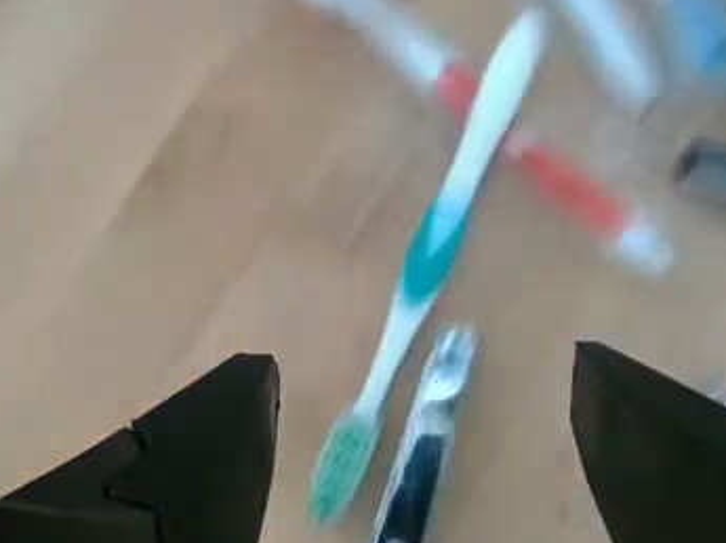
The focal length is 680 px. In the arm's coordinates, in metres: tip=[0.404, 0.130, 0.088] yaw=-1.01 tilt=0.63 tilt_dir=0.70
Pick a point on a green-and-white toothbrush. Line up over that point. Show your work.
Green-and-white toothbrush: at (449, 222)
Spot straight below the gripper: (427, 397)
Error right in the image ≈ 0.006 m
Error up in the image ≈ 0.048 m
Image right, in the arm's axes = (cos(yaw), sin(yaw)) = (cos(-1.01), sin(-1.01)) = (0.532, -0.847)
Image up, in the arm's axes = (-sin(yaw), cos(yaw)) = (0.847, 0.532)
Move = error right × image right + error up × image up = 0.006 × (0.532, -0.847) + 0.048 × (0.847, 0.532) = (0.044, 0.020) m
Goal = tip + move = (0.404, 0.130) + (0.044, 0.020) = (0.448, 0.150) m
Length of the move = √(0.044² + 0.020²) = 0.048 m
Lined up already (within 0.02 m)? 0.048 ≥ 0.02, so no
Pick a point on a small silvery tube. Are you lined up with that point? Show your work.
Small silvery tube: at (413, 472)
Spot straight below the gripper: (427, 397)
Error right in the image ≈ -0.006 m
Error up in the image ≈ -0.020 m
Image right, in the arm's axes = (cos(yaw), sin(yaw)) = (cos(-1.01), sin(-1.01)) = (0.532, -0.847)
Image up, in the arm's axes = (-sin(yaw), cos(yaw)) = (0.847, 0.532)
Move = error right × image right + error up × image up = -0.006 × (0.532, -0.847) + (-0.020) × (0.847, 0.532) = (-0.020, -0.006) m
Goal = tip + move = (0.404, 0.130) + (-0.020, -0.006) = (0.384, 0.124) m
Length of the move = √((-0.020)² + (-0.006)²) = 0.021 m
Lined up (within 0.02 m)? 0.021 ≥ 0.02, so no
